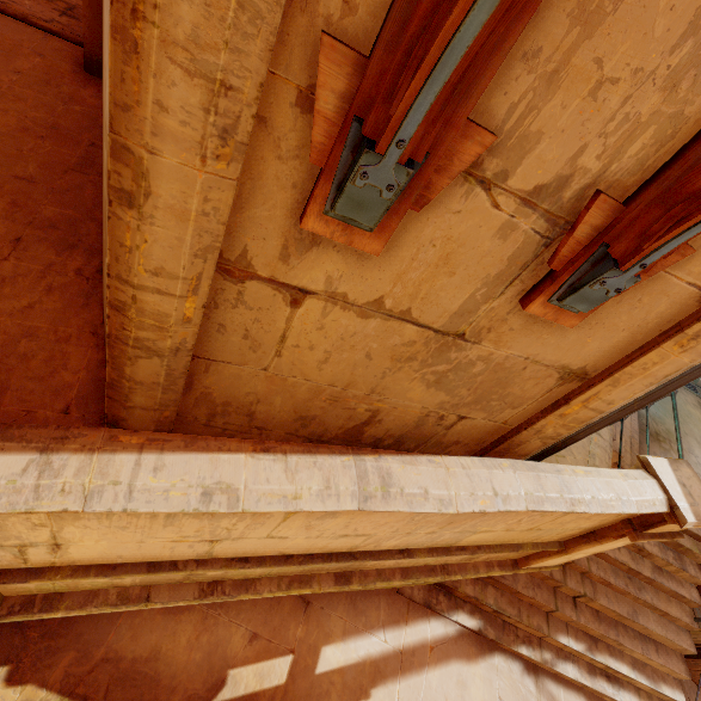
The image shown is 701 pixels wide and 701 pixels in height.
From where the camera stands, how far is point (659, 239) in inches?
51.9

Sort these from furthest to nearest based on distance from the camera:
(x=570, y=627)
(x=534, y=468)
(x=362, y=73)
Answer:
(x=570, y=627) → (x=534, y=468) → (x=362, y=73)

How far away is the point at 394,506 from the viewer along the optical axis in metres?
2.05

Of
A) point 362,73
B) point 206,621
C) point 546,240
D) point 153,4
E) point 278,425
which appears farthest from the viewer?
point 206,621

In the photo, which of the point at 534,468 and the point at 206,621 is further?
the point at 206,621

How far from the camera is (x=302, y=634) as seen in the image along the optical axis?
4104 mm

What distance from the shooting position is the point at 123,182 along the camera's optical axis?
112 centimetres

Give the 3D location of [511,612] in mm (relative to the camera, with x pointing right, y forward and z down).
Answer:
(2227, 5378, 3607)

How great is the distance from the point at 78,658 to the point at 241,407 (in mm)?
2778

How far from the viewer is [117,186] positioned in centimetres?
114

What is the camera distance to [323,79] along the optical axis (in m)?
1.00

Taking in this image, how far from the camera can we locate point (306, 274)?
1.54 m

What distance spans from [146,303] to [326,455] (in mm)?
1142

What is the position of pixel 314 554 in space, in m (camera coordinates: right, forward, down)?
(-0.26, 2.81, 1.48)

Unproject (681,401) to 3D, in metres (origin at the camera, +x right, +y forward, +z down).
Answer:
(8.00, 9.34, 1.23)

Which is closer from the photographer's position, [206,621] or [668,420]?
[206,621]

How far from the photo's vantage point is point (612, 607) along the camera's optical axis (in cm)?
571

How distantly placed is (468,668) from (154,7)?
658 cm

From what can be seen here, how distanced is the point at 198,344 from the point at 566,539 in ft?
13.3

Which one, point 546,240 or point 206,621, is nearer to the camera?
point 546,240

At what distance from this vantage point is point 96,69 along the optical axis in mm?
5401

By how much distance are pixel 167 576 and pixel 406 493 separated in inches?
71.8

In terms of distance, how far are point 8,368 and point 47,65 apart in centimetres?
501
